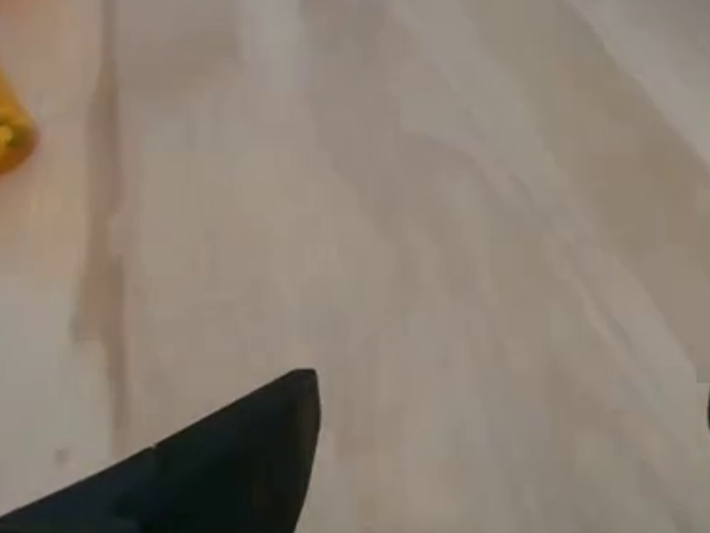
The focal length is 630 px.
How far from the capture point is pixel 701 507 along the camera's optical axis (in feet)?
0.420

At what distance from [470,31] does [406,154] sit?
8.0 centimetres

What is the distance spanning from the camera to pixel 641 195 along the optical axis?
7.42 inches

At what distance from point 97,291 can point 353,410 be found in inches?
3.25

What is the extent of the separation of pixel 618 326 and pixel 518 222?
0.148 ft

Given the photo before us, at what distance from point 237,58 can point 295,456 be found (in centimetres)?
19.6

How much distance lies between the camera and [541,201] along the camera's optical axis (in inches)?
7.53

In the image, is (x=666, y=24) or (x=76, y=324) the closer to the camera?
(x=76, y=324)

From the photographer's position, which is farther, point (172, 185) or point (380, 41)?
point (380, 41)

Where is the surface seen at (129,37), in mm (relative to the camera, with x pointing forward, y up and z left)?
(269, 92, 88)

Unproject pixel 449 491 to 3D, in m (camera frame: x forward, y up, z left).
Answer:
(0.138, -0.051, -0.022)

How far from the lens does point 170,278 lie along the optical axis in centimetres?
18.6

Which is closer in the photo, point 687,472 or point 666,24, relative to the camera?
point 687,472

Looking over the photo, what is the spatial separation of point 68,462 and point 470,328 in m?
0.102

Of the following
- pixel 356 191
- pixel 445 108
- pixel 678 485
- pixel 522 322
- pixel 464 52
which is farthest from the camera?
pixel 464 52

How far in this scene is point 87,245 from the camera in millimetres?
197

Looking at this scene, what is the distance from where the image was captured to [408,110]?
225 millimetres

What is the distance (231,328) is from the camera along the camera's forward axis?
0.173 m

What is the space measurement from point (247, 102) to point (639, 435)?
0.173 meters

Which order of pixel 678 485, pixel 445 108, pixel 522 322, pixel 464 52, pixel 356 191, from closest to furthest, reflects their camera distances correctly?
pixel 678 485
pixel 522 322
pixel 356 191
pixel 445 108
pixel 464 52

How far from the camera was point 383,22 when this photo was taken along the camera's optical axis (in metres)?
0.263

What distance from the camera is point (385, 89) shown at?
0.234 m

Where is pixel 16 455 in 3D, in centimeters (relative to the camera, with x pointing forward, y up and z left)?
(15.7, -4.4, 7.8)
